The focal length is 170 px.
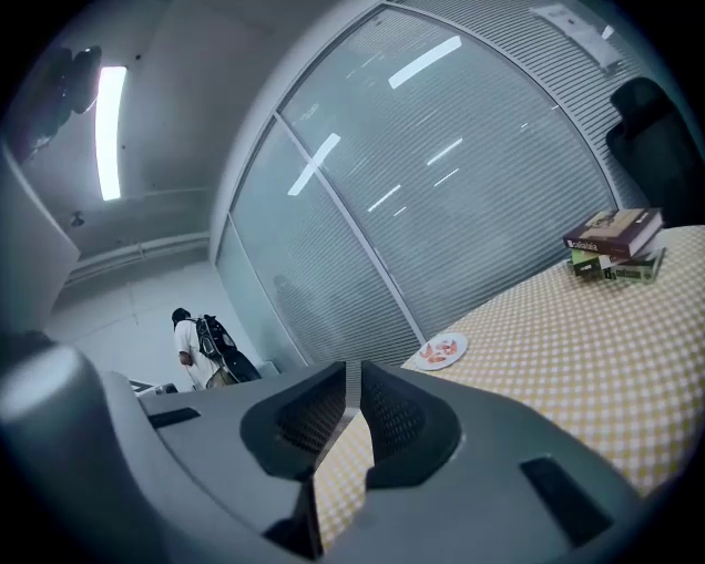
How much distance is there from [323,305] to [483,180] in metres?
1.058

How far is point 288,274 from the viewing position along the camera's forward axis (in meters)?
1.177

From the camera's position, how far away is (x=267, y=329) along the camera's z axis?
1.623 m

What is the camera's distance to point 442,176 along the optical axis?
0.548 m

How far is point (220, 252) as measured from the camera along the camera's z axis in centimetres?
186.2

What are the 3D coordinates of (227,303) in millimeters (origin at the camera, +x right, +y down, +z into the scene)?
(-1767, 300, 2057)

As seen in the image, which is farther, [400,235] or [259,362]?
[259,362]

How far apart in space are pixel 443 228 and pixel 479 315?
35.5 cm

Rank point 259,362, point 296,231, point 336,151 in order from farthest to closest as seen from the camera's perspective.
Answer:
point 259,362
point 296,231
point 336,151

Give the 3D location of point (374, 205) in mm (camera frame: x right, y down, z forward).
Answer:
(99, -352, 730)

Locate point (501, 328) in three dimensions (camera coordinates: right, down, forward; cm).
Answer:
(37.8, 11.8, 33.6)

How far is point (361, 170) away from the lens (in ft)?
2.311

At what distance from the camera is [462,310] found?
25.64 inches

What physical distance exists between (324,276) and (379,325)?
0.433m

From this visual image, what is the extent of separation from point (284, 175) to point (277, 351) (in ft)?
5.459

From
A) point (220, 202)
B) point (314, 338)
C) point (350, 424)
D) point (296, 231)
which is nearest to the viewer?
point (350, 424)

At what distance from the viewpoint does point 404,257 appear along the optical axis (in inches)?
28.76

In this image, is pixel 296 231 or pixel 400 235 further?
pixel 296 231

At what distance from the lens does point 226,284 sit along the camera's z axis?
1.983 meters

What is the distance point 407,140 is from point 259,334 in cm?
215.7

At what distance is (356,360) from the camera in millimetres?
1078

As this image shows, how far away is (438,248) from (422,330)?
15.75 inches

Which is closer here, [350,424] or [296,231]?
[350,424]
